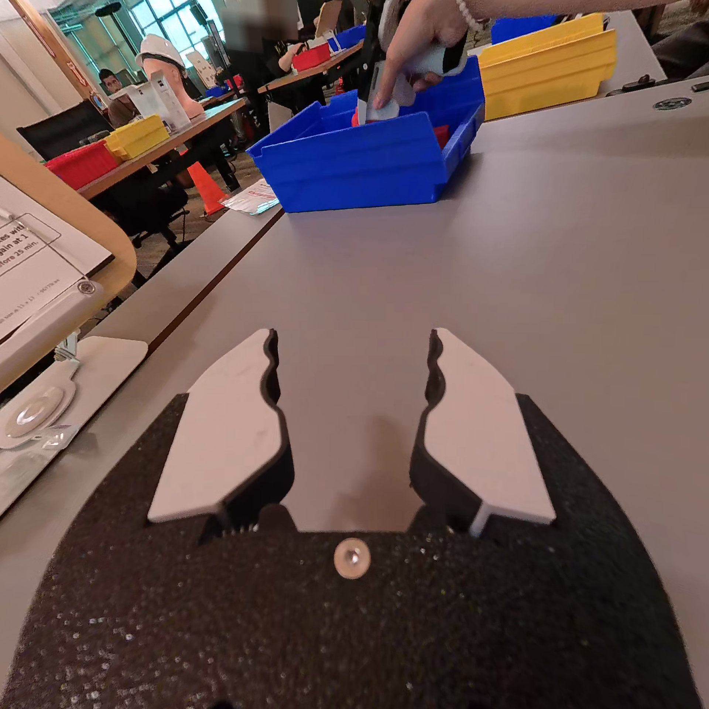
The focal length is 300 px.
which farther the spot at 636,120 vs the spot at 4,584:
the spot at 636,120
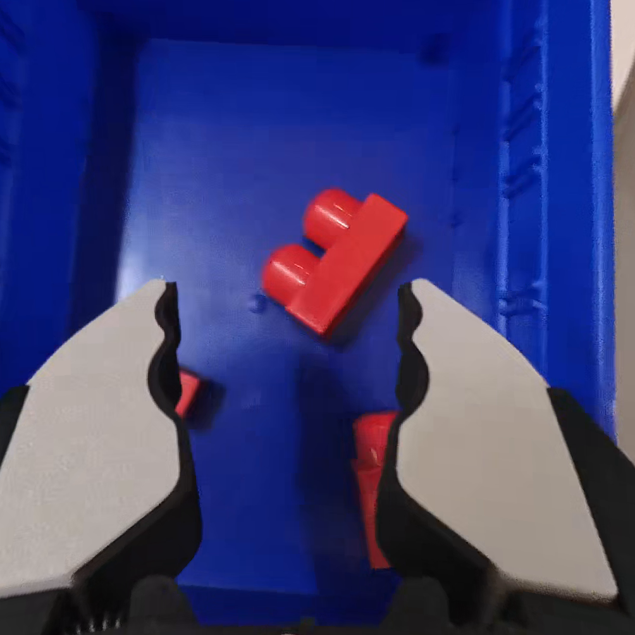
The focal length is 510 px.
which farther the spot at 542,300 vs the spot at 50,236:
the spot at 50,236
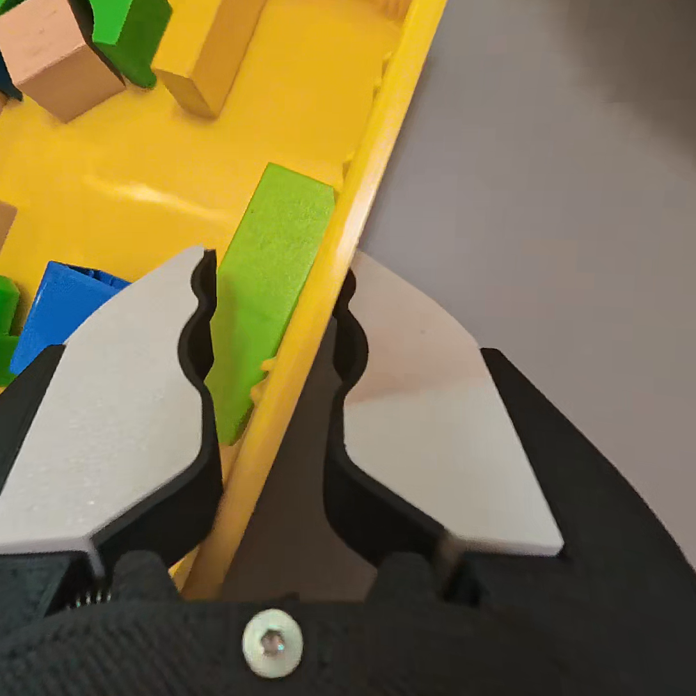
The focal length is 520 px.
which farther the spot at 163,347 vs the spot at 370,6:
the spot at 370,6
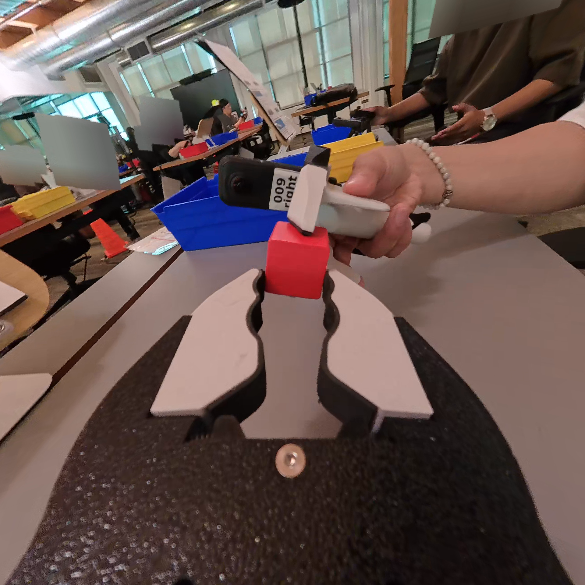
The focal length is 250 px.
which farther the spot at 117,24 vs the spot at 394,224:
the spot at 117,24
